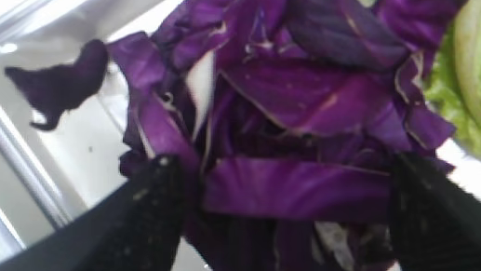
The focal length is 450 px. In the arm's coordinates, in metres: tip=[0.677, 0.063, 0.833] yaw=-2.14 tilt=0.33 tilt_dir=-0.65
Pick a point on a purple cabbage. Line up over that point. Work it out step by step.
Purple cabbage: at (300, 112)
Going straight down, the gripper lands at: (286, 181)
Offset right in the image: about 0.004 m
Offset up in the image: about 0.019 m
Image right, in the arm's axes = (cos(yaw), sin(yaw)) = (cos(-2.14), sin(-2.14)) = (-0.539, -0.842)
Image up, in the arm's axes = (-sin(yaw), cos(yaw)) = (0.842, -0.539)
Move = offset right * image right + offset up * image up = 0.004 * (-0.539, -0.842) + 0.019 * (0.842, -0.539) = (0.014, -0.014) m
Goal = tip + move = (0.677, 0.063) + (0.014, -0.014) = (0.691, 0.049) m
Distance to move = sqrt(0.014^2 + (-0.014)^2) = 0.01980 m
Lined up before moving (within 0.02 m)? 0.01980 < 0.02, so yes
